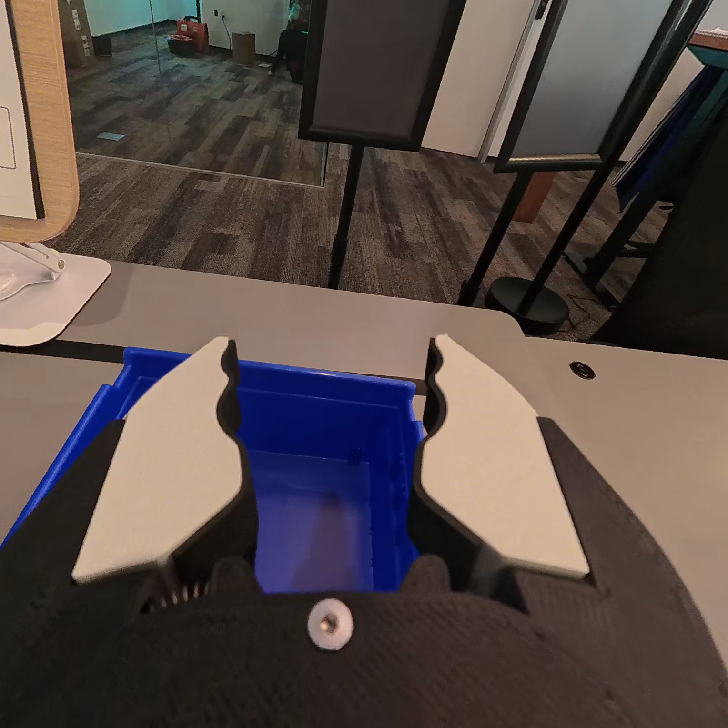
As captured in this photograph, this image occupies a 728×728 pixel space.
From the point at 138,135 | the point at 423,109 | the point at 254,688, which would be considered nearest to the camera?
the point at 254,688

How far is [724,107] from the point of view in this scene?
168.6 cm

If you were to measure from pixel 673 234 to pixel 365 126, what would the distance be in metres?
0.593

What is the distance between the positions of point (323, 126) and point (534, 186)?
2.374 meters

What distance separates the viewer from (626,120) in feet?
2.125

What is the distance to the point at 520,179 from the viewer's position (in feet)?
2.277

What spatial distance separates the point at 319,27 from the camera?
1.900 ft

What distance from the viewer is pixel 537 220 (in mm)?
2877

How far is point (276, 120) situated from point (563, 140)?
3798mm

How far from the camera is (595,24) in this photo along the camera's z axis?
1.691 ft

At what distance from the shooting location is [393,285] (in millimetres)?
1908

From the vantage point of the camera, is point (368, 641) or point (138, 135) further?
point (138, 135)

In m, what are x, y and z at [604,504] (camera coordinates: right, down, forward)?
(0.043, 0.025, 0.074)

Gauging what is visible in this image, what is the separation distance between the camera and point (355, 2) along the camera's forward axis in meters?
0.571

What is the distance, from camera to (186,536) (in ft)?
0.207

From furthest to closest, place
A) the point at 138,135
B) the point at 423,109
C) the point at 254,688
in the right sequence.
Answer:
the point at 138,135, the point at 423,109, the point at 254,688

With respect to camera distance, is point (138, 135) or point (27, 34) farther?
point (138, 135)

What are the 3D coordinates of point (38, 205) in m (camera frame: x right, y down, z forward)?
(-0.254, -0.124, 0.276)

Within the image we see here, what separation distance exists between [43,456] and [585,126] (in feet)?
2.710

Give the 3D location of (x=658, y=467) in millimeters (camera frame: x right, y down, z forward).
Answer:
(332, 117, 470)

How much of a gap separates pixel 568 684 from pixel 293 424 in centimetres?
28.0

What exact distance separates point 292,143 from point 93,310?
3.363 m

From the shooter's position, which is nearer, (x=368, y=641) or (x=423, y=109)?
(x=368, y=641)
